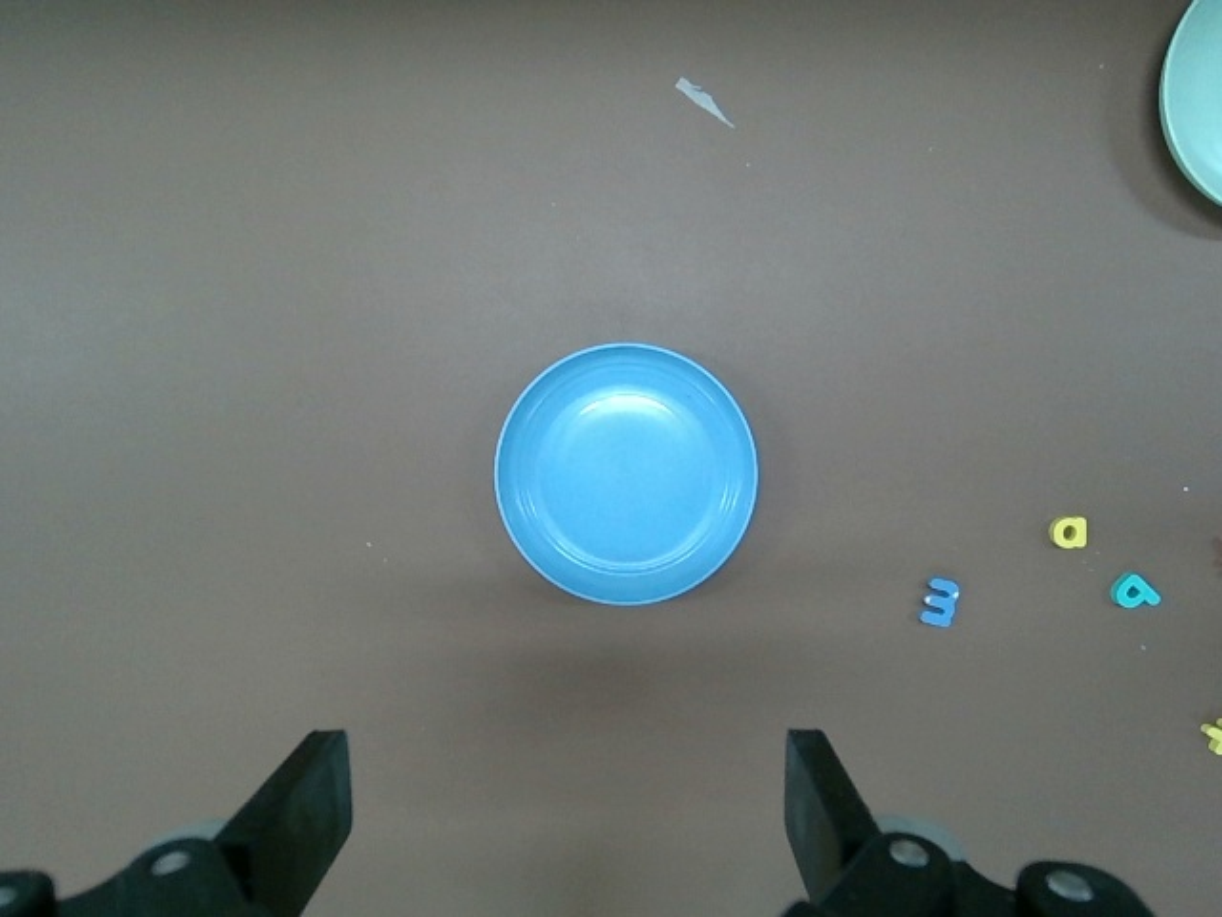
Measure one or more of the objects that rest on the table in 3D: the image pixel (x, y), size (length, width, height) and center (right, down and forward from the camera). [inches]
blue plate: [627, 474], [7.5, 7.5, 0.9], [0.4, 0.4, 22.4] in

